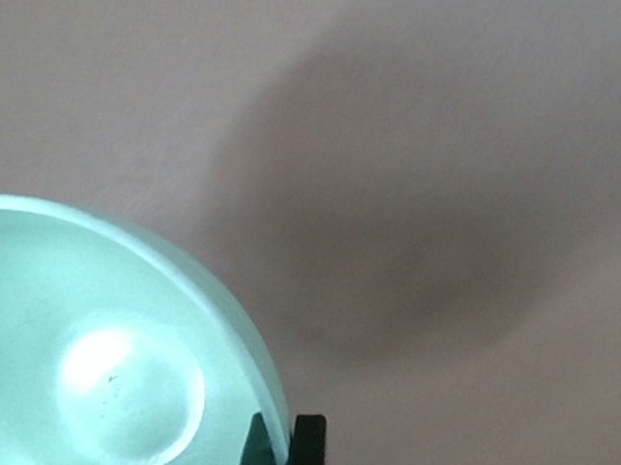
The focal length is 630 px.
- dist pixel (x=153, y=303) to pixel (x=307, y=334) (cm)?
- 10.9 cm
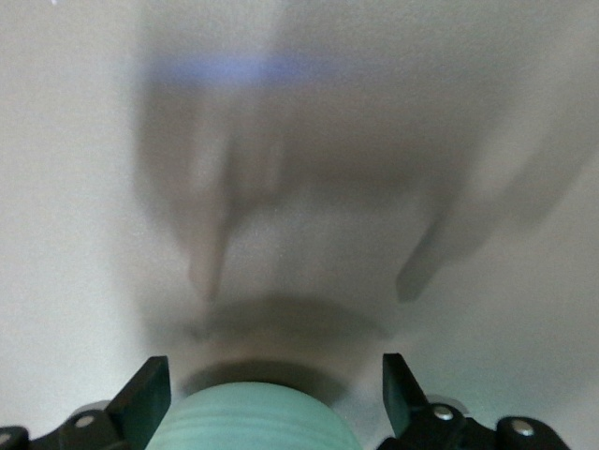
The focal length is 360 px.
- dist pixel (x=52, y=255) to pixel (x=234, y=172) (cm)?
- 9.4 cm
